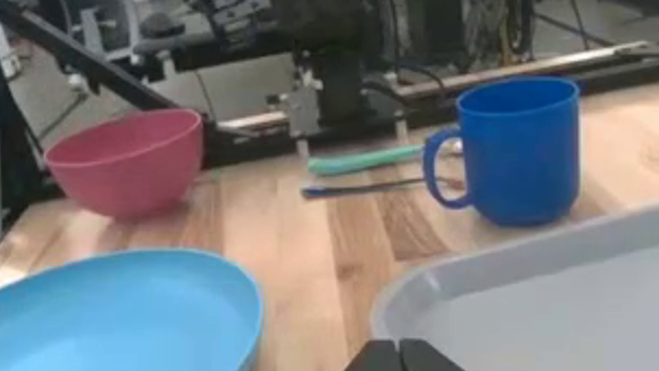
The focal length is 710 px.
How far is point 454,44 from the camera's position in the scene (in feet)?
5.208

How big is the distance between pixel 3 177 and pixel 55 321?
325mm

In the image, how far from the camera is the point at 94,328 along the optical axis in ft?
1.561

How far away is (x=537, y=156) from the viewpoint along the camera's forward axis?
0.487 meters

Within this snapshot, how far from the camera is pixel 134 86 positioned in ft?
2.428

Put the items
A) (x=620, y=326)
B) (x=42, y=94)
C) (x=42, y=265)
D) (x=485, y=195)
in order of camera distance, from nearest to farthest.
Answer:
(x=620, y=326)
(x=485, y=195)
(x=42, y=265)
(x=42, y=94)

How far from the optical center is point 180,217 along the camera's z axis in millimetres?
658

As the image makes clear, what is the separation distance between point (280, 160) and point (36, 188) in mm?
272

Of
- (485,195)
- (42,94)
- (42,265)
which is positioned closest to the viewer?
(485,195)

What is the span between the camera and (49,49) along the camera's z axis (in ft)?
2.395

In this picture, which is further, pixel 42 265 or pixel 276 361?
pixel 42 265

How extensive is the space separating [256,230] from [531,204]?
0.229 m

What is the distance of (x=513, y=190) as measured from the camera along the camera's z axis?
0.501 meters

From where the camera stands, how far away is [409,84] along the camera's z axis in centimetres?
83.5

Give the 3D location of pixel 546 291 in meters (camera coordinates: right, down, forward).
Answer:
(0.132, 0.065, 0.427)

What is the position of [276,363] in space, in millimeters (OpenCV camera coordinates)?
(-32, 106, 414)

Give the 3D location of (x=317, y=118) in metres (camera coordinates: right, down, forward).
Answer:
(-0.013, -0.069, 0.758)

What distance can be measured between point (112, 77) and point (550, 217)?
0.464m

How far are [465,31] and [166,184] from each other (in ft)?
3.547

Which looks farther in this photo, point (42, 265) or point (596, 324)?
point (42, 265)

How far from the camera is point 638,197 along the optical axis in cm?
52.8

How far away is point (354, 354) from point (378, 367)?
326 millimetres
